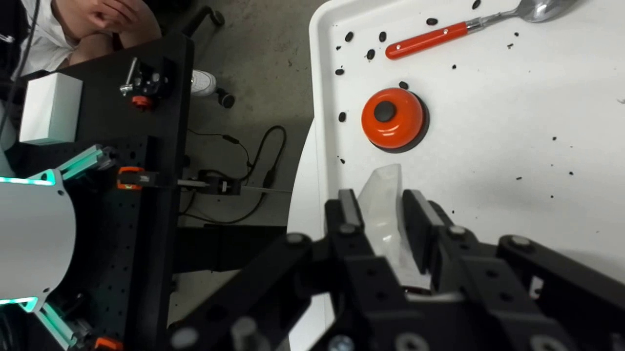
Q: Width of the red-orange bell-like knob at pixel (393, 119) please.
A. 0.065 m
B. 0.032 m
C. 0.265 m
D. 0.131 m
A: A. 0.065 m
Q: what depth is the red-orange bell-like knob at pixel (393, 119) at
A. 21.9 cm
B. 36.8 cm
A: B. 36.8 cm
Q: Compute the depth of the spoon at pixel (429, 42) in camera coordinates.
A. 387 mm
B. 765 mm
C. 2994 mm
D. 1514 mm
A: A. 387 mm
